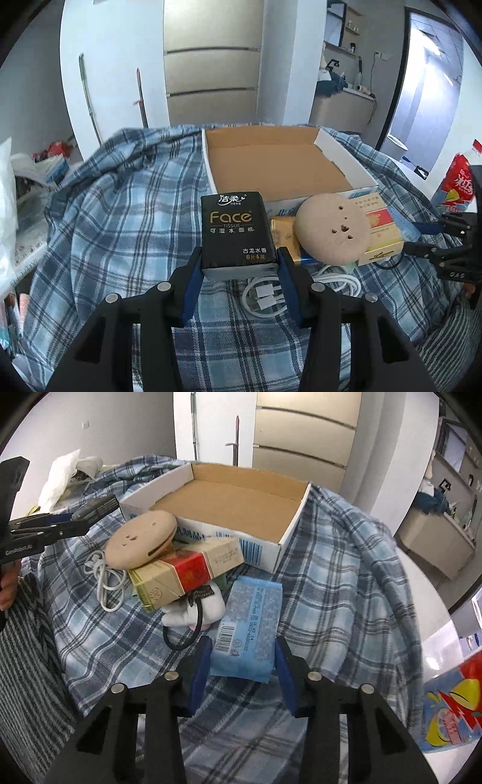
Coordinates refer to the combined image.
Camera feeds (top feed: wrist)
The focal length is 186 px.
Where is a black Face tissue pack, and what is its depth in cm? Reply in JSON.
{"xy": [234, 230], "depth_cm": 12.3}
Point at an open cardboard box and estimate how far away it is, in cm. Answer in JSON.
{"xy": [280, 169], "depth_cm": 29.6}
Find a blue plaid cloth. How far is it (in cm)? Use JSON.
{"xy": [121, 217], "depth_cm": 21.2}
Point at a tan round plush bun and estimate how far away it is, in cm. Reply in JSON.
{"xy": [332, 230], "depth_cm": 16.1}
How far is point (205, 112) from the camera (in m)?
0.97
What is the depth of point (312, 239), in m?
0.15
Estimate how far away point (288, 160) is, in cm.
31.9
